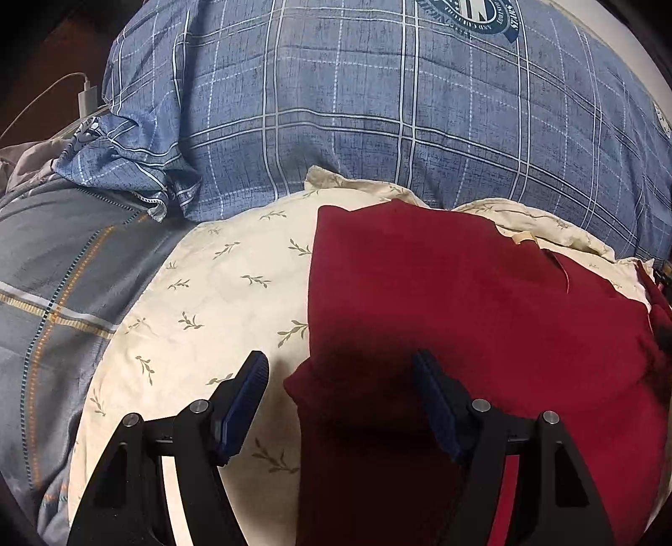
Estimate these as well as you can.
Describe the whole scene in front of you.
A dark red piece of cloth lies draped over cream fabric printed with small leafy sprigs. Behind it is a large blue plaid item with a round printed emblem, and grey striped fabric lies to the left. My two black gripper fingers reach in from the bottom.
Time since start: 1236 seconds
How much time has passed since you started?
1236 seconds
Give me the range from the camera to pixel <182, 303>. Roughly is fine. Answer in a sentence.
It's roughly 7 in from the lens.
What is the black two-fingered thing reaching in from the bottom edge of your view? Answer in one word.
Gripper
